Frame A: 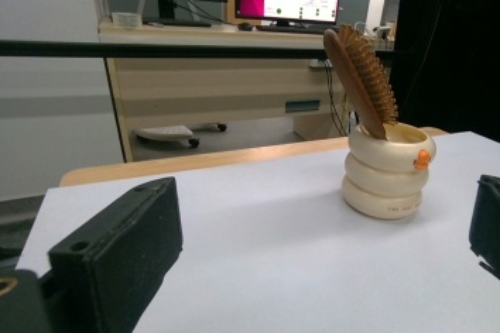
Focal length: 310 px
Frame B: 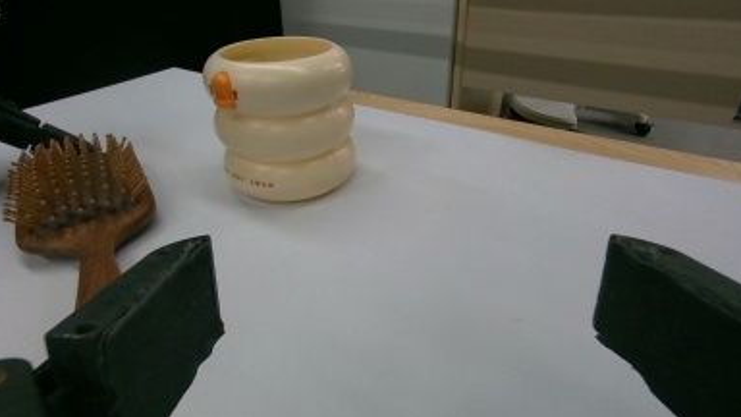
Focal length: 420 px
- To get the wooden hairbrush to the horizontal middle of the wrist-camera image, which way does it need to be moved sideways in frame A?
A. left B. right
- A. left
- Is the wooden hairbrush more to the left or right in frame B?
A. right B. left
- B. left
